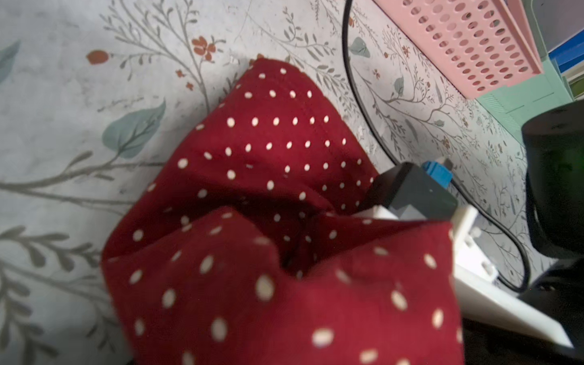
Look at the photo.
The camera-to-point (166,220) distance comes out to 9.5 cm.
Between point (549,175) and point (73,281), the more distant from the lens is point (549,175).
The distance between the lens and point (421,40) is 31.9 cm.
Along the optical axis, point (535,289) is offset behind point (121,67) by 3.1 cm.
